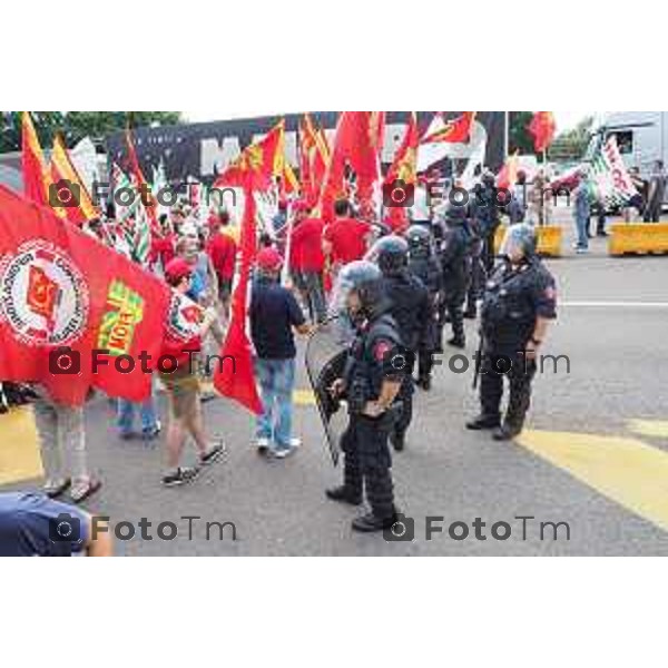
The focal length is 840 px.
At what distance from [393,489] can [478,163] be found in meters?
10.3

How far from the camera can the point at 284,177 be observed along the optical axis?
14.4m

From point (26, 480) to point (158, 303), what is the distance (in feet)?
6.13

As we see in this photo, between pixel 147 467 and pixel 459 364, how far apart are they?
403 cm

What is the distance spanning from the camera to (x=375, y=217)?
11.8 metres

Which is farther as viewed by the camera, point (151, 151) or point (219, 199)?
point (151, 151)

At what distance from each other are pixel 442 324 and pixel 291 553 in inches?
225

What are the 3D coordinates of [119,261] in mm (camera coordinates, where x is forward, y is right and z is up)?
(5461, -1389, 472)

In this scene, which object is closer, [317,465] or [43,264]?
[43,264]

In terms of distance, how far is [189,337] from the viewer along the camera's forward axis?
19.7 feet

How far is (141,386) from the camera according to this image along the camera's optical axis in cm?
558

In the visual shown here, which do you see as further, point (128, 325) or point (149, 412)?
point (149, 412)

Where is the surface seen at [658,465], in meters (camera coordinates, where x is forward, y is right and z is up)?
(6.21, 2.39, -0.97)

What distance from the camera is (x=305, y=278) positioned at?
11.1 m

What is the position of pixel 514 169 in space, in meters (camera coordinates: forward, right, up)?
(15.96, 3.43, 3.11)

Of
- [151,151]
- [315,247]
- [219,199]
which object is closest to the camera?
[315,247]

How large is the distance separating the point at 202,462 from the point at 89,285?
186 cm

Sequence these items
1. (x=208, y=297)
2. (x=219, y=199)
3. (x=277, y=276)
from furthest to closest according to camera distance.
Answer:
(x=219, y=199) > (x=208, y=297) > (x=277, y=276)

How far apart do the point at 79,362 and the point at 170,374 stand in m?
0.84

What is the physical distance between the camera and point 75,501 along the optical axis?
235 inches

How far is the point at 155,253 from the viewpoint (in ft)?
32.0

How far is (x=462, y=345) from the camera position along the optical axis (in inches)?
394

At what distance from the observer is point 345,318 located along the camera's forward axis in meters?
6.30
